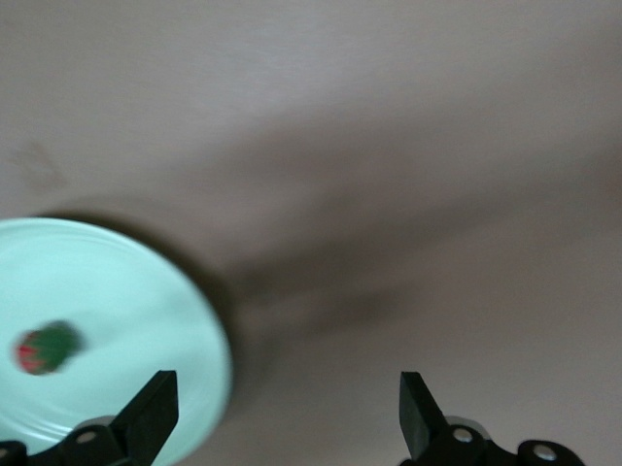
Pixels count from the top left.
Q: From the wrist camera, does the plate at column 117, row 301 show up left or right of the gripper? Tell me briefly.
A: The plate at column 117, row 301? left.
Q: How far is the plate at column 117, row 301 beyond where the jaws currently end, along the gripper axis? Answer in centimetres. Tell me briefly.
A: Approx. 8.3 cm.
